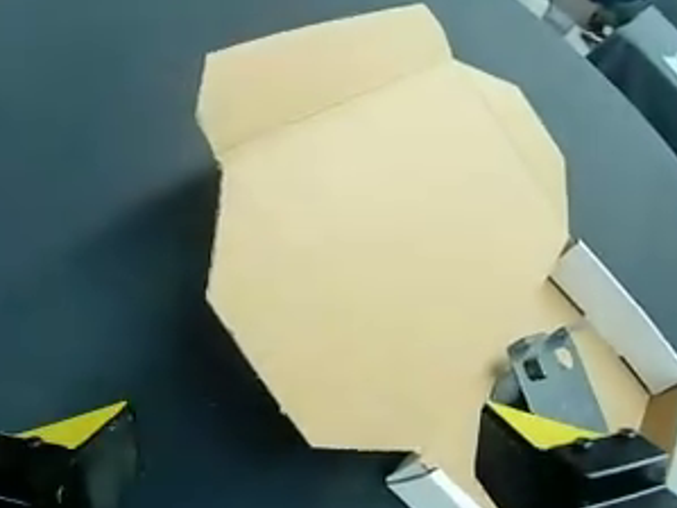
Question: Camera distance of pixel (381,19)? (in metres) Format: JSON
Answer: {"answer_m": 0.24}

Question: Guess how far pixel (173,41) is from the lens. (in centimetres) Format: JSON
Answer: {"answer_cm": 31}

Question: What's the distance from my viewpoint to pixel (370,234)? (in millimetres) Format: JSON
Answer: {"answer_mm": 205}

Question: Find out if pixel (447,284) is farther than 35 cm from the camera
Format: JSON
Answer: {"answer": false}

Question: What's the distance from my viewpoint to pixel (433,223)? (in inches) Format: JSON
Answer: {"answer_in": 9}

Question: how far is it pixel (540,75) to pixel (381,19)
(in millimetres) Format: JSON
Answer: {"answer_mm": 358}

